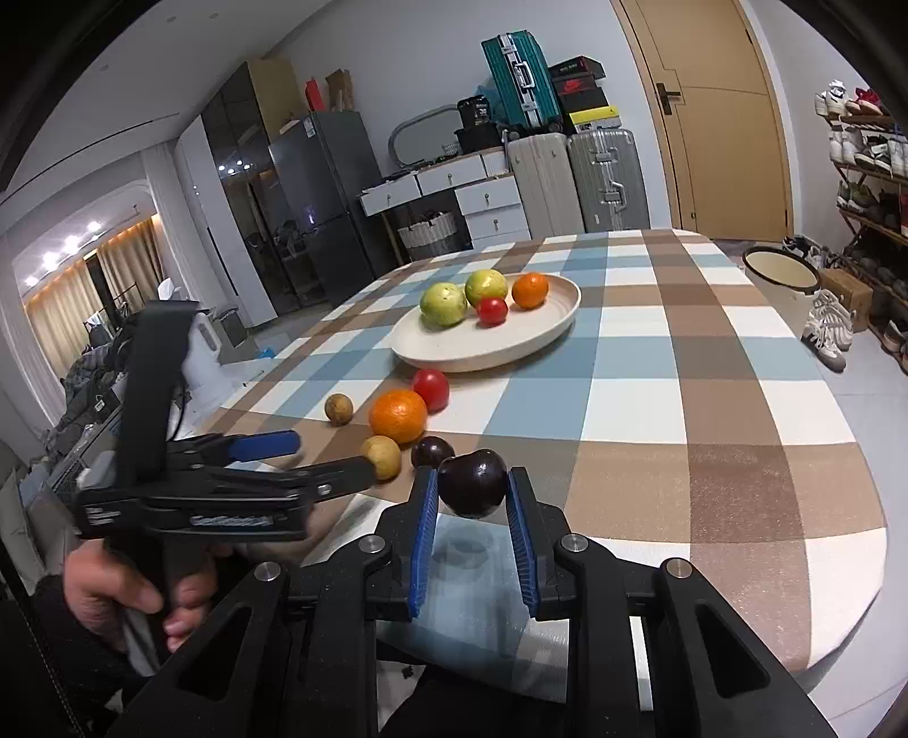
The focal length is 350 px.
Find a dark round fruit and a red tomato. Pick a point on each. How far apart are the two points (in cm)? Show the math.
Dark round fruit: at (433, 449), depth ≈ 21.0 cm
Red tomato: at (430, 382), depth ≈ 26.7 cm
Gap in the image plane ≈ 4.3 cm
Depth gap = 26.7 − 21.0 = 5.7 cm
Straight-line distance = √(gap in the image plane² + depth gap²) = √(4.3² + 5.7²) = 7.1 cm
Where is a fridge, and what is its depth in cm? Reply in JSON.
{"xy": [323, 160], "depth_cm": 211.0}
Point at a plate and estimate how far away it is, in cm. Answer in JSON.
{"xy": [430, 342], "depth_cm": 38.4}
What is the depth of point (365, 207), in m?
2.233
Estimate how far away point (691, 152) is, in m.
1.588
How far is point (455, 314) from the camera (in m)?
0.386
